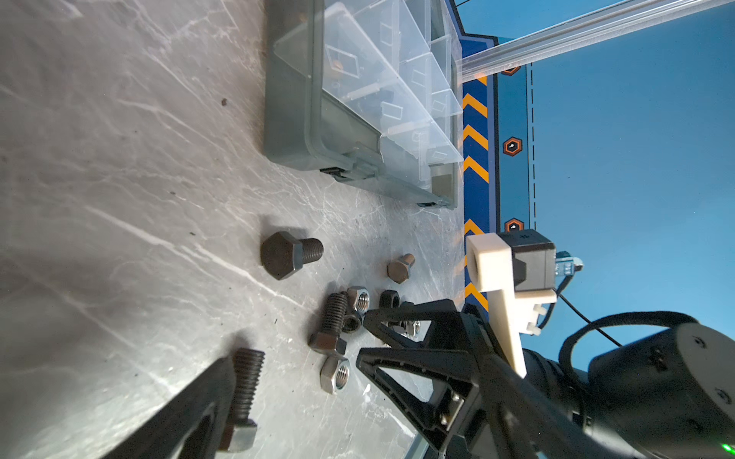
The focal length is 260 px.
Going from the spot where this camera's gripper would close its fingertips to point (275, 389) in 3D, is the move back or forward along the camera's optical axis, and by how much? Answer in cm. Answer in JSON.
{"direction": "forward", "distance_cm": 7.1}

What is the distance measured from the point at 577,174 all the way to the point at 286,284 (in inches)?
28.06

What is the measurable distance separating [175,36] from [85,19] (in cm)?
3.1

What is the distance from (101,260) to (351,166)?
0.394 ft

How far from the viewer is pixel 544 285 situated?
161 millimetres

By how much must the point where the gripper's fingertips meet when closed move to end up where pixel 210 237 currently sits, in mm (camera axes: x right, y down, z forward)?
(-75, -45, 38)

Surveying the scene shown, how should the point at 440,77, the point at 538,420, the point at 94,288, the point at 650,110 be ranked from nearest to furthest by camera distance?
the point at 538,420, the point at 94,288, the point at 440,77, the point at 650,110

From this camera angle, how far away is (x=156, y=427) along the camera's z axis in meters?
0.06

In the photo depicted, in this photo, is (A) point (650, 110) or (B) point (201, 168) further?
(A) point (650, 110)

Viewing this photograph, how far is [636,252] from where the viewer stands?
0.54 m

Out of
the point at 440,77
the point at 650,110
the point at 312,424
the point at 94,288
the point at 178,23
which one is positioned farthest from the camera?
the point at 650,110

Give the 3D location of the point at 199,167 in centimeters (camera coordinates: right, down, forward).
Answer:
(-7.9, -2.7, 12.8)

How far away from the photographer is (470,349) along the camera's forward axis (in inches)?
7.14

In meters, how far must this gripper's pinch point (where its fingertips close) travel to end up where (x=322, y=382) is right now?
0.13

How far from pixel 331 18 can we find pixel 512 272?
6.69 inches

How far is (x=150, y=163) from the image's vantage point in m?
0.11

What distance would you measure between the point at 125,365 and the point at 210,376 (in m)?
0.05

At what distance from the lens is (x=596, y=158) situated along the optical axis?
0.58 meters

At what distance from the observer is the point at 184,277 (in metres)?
0.12

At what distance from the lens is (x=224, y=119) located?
13.9 cm

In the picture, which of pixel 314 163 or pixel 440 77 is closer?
pixel 314 163

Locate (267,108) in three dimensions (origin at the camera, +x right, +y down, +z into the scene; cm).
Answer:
(-5.5, -6.6, 15.6)

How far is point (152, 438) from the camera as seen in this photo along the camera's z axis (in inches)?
2.38

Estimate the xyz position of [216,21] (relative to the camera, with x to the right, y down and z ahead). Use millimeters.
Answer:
(-75, -100, 135)

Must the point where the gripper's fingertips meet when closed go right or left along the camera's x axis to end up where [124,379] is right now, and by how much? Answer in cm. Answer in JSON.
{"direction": "left", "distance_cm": 9.4}

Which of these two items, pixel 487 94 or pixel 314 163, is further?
pixel 487 94

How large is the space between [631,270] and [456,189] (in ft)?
1.62
